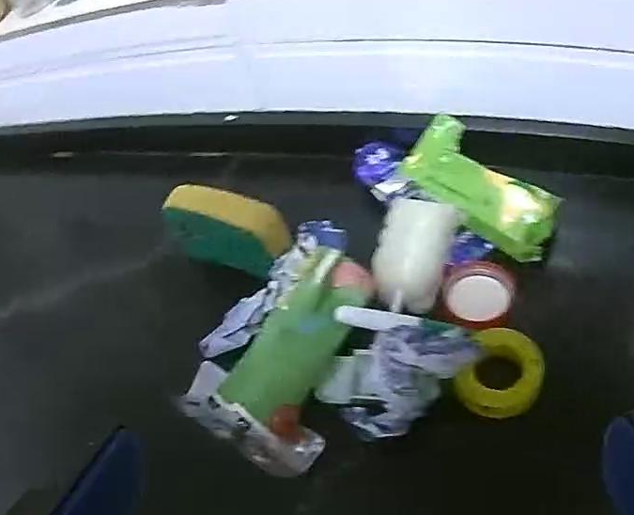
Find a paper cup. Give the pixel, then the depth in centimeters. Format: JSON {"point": null, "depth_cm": null}
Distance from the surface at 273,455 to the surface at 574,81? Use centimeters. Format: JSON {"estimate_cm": 34.2}
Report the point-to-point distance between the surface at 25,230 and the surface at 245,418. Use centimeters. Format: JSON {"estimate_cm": 40.4}
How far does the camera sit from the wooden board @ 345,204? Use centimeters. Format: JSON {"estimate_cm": null}
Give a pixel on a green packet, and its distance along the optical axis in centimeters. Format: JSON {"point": [292, 350], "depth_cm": 35.3}
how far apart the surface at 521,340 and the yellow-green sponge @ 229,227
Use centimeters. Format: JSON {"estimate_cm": 21.7}
